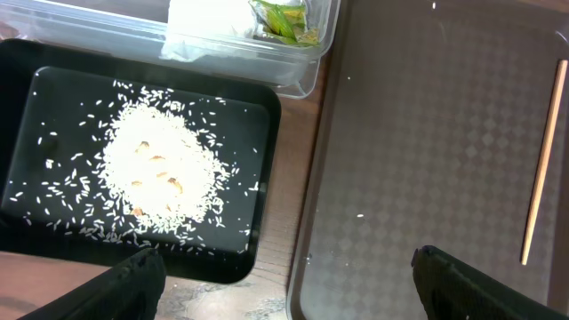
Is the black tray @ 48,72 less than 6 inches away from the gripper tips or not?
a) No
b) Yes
a) No

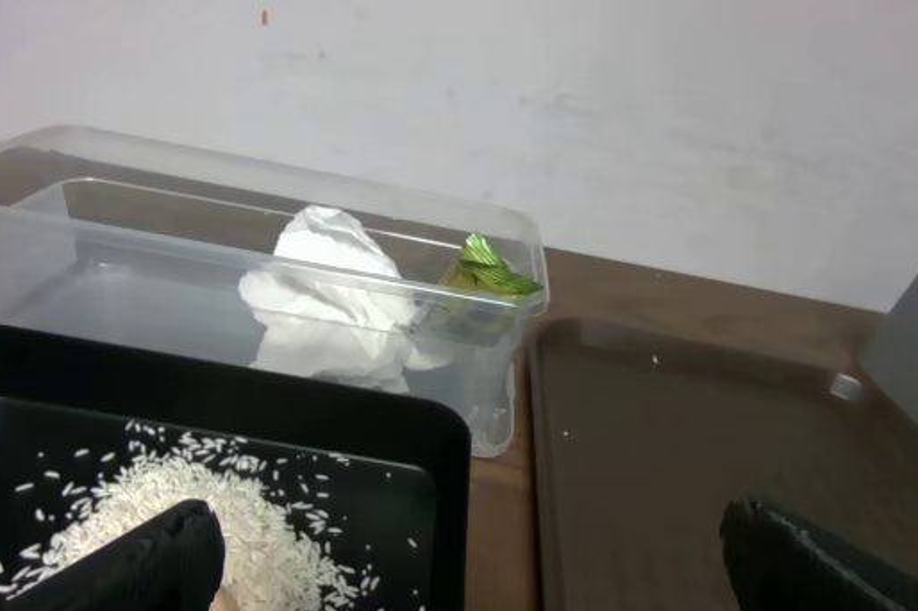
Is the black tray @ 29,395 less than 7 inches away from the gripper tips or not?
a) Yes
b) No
b) No

